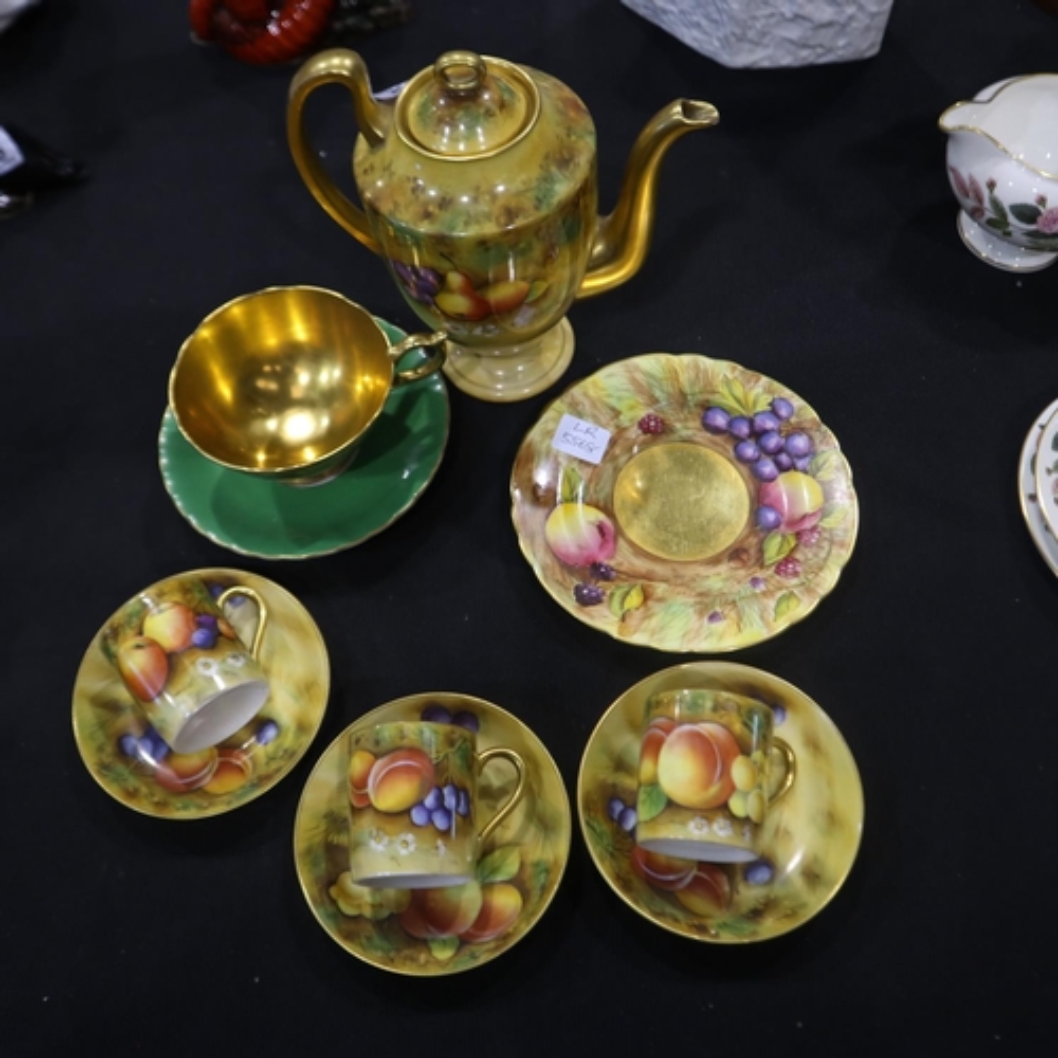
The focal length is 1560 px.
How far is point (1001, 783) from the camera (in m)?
0.712
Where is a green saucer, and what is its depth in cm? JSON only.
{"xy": [320, 504], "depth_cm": 75.1}
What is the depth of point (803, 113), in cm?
88.3
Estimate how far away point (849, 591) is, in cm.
75.4
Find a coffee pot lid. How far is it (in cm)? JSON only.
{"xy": [468, 106], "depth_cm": 64.8}
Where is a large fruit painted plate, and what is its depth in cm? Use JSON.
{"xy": [684, 502], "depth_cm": 74.5}
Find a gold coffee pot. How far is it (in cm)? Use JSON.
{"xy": [487, 206], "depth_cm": 65.4}
